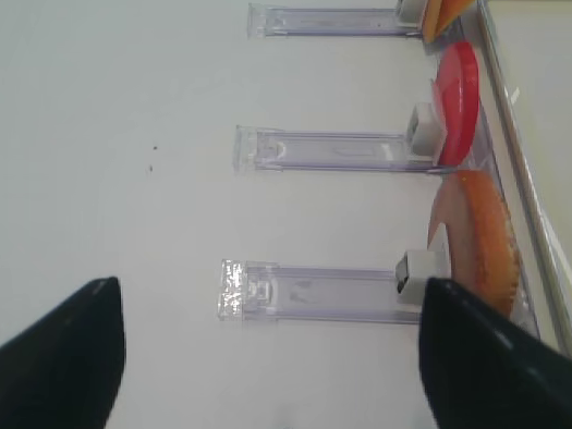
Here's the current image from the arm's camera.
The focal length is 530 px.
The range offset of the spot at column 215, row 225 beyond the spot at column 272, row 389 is 5.6 cm.
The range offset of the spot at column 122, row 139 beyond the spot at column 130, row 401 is 10.0 cm.
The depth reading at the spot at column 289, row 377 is 31.0 cm.
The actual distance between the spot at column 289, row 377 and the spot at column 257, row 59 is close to 26.6 cm.
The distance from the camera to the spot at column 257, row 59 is 45.0 cm.
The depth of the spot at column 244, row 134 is 40.5 cm.
